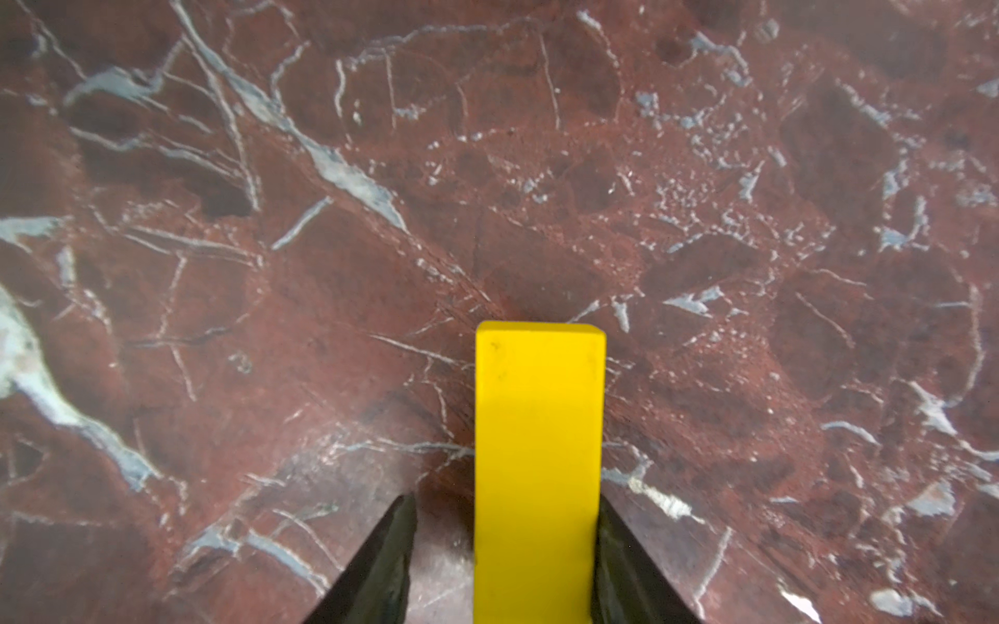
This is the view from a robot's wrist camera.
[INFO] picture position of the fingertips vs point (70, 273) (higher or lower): lower
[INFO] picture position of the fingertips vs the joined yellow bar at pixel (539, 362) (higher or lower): lower
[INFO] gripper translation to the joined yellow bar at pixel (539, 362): right by 0.009m, then up by 0.043m, then forward by 0.004m
